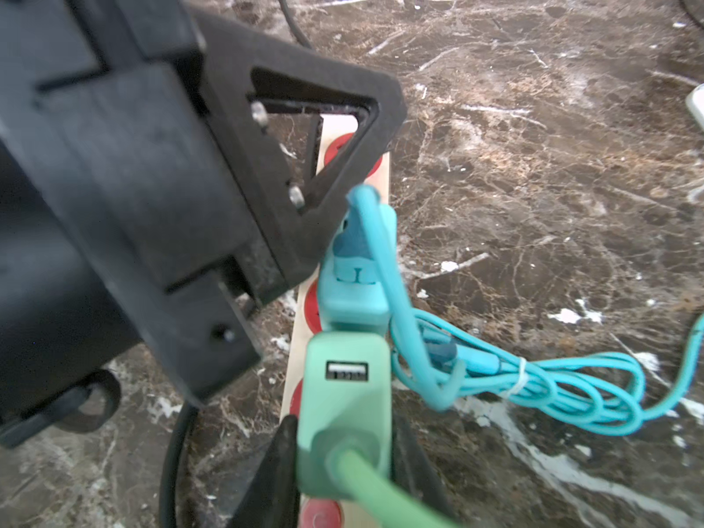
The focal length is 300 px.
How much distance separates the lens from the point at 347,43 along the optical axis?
28.5cm

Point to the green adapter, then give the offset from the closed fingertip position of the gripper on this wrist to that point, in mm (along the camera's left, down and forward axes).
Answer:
(345,393), offset (-1, -17, -15)

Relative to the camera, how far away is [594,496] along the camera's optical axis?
5.05 inches

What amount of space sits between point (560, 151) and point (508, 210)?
0.058 m

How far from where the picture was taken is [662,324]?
151 mm

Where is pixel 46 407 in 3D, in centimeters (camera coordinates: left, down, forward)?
(6.8, 3.0, 6.4)

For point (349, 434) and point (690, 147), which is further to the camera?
point (690, 147)

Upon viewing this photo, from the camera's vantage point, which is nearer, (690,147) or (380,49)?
(690,147)

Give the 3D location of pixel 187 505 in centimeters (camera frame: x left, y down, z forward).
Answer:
(8.2, 11.2, 14.5)

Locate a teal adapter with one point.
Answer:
[353, 292]

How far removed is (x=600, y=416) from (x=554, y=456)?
0.087 feet

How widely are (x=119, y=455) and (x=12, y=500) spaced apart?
0.062 metres

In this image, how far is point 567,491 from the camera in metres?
0.130

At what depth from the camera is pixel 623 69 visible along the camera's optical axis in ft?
0.733

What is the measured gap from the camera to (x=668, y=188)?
0.180m

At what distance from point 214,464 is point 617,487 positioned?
0.185 meters

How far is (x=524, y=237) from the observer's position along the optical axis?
0.180 meters

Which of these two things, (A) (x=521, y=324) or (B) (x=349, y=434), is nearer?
(B) (x=349, y=434)

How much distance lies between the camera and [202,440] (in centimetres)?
15.6
